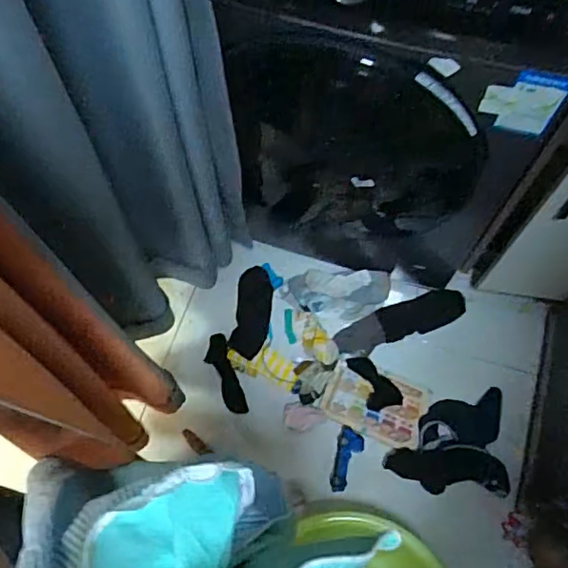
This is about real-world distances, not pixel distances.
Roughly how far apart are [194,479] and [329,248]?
3.172 ft

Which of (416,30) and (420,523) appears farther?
(420,523)

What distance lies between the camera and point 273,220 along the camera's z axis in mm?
1311

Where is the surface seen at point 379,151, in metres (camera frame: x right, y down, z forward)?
(0.192, -0.266, 1.136)

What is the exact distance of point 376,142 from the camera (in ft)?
3.677

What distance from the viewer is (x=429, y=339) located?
129.8 cm

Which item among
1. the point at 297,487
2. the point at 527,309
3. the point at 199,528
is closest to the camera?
the point at 199,528

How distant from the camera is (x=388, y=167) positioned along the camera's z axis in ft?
3.800

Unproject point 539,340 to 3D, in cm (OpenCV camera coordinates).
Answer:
(57.4, 12.7, 127.5)

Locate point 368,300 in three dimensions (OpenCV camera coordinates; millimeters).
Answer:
(192, 38, 1292)

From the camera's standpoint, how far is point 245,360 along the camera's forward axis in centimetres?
128.2

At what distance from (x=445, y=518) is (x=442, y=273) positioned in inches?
20.74

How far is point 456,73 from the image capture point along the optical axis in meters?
0.733

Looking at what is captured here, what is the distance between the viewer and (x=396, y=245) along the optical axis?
127.7 centimetres

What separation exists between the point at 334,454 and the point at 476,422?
31.9cm

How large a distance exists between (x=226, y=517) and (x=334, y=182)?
912mm

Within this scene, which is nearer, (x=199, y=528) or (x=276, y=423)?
(x=199, y=528)

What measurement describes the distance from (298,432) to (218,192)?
534 mm

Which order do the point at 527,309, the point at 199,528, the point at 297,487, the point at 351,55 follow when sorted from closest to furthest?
the point at 199,528
the point at 351,55
the point at 297,487
the point at 527,309

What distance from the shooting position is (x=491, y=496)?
1.176m

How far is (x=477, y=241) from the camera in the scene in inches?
48.06

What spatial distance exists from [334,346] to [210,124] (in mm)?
574
